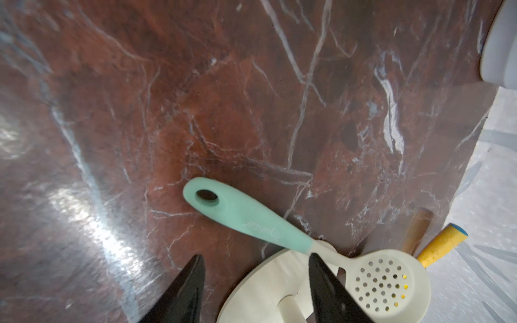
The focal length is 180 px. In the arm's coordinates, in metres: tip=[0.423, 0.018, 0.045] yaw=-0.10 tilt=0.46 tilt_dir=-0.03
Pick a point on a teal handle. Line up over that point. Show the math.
Teal handle: at (237, 211)
Going straight down, the gripper lands at: (240, 230)
Gap right in the image ≈ -0.001 m
Gap up in the image ≈ 0.015 m
Image right, in the arm's axes = (cos(yaw), sin(yaw)) = (cos(-0.10), sin(-0.10)) = (0.995, -0.100)
Image up, in the arm's axes = (-sin(yaw), cos(yaw)) = (0.100, 0.995)
Move = gap right × image right + gap up × image up = -0.001 × (0.995, -0.100) + 0.015 × (0.100, 0.995) = (0.001, 0.015) m
Target = tip + move = (0.423, 0.018) + (0.001, 0.015) = (0.424, 0.033) m
Distance to move = √(0.001² + 0.015²) = 0.015 m
Lined up before moving (within 0.02 m)? 0.015 < 0.02, so yes
